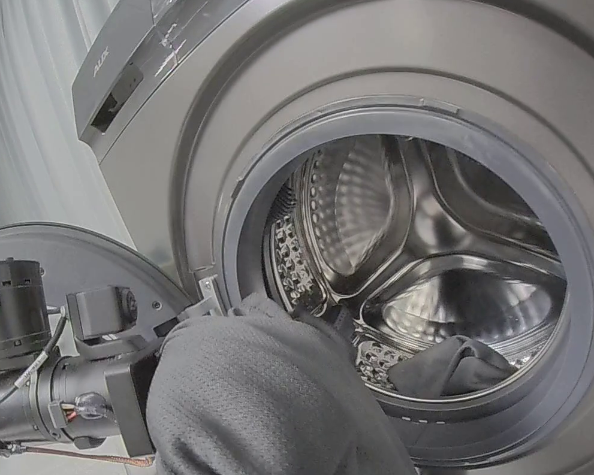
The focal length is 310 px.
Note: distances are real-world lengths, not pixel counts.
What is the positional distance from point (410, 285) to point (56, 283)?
51.0cm

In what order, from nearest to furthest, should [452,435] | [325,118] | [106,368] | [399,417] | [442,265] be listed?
[106,368], [325,118], [452,435], [399,417], [442,265]

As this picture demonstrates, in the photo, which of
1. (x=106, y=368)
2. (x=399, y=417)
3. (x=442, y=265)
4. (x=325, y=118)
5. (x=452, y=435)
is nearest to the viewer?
(x=106, y=368)

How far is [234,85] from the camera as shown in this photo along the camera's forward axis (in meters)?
0.234

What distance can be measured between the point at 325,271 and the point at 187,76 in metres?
0.436

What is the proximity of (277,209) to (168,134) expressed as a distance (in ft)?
0.410

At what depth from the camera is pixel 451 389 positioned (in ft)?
1.044

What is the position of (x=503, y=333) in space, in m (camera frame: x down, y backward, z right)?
(0.144, -0.454, 0.354)

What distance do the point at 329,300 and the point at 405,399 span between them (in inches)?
11.78

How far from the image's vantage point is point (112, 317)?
16.1 cm

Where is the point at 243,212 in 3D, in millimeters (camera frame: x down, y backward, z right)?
(-22, -267, -45)

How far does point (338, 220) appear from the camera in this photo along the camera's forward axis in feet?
1.864

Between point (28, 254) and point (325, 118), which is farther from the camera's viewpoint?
point (28, 254)

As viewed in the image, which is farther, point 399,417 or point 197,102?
point 399,417

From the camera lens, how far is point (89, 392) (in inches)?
5.41

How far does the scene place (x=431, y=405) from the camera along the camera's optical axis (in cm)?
30.2

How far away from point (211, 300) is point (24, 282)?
199 mm

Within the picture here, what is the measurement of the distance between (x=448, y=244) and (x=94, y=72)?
51.3 centimetres

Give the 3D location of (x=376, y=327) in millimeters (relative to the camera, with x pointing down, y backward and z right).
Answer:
(173, -592, 159)

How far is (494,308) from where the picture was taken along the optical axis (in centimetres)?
46.0

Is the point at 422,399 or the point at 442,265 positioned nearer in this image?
the point at 422,399

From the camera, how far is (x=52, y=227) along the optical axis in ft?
0.939

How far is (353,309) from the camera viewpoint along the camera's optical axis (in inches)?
23.46
